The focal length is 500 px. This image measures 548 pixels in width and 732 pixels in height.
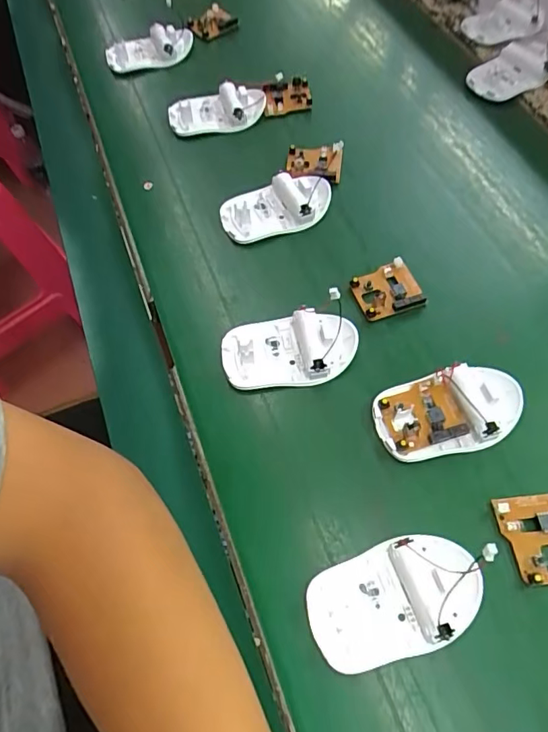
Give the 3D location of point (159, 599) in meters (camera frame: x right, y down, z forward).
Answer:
(-0.053, 0.107, 0.230)

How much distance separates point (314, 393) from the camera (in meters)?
0.355

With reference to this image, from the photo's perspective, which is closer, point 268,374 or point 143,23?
point 268,374

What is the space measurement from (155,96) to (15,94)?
330 millimetres

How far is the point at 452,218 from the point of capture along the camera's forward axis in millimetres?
423

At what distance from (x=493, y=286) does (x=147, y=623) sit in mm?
338

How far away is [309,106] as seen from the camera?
0.518m

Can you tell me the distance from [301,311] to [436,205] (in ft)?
0.557

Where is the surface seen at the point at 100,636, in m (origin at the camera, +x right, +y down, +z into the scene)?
(-0.076, 0.119, 0.219)

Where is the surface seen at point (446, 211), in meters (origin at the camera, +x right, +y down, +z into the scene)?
(0.148, -0.132, 0.427)

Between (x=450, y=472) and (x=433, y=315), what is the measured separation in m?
0.132

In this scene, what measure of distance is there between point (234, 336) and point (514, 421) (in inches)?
8.01

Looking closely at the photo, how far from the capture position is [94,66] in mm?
594

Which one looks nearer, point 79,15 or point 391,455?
point 391,455

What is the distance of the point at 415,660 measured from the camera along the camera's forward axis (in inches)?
10.70

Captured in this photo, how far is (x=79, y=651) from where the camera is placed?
0.221 m

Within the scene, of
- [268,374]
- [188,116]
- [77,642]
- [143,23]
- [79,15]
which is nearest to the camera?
[77,642]

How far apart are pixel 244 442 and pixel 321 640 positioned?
0.130 m

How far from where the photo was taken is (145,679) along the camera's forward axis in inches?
8.50

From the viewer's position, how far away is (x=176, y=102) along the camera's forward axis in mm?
503

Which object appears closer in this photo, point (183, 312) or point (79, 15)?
point (183, 312)

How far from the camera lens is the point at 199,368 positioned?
0.367 meters

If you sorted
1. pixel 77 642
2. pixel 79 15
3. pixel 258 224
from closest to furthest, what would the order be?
pixel 77 642 < pixel 258 224 < pixel 79 15
